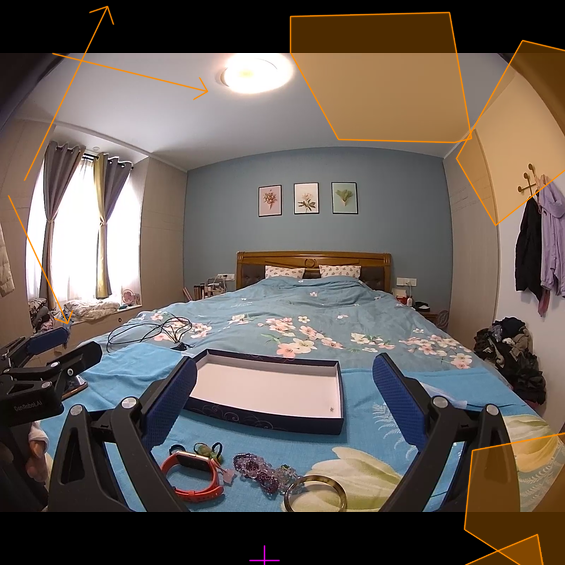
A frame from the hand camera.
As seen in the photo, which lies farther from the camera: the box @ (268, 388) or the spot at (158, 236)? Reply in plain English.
I'd go with the spot at (158, 236).
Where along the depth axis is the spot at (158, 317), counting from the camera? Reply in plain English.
It's roughly 1.1 meters from the lens.
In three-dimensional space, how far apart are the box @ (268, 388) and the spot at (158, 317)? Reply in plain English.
They're about 1.0 meters apart.
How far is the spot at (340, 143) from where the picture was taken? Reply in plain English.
I'd estimate 2.1 meters.
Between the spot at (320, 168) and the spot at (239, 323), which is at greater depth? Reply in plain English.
I think the spot at (320, 168).
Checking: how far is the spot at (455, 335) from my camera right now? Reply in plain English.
Depth: 1.9 meters.
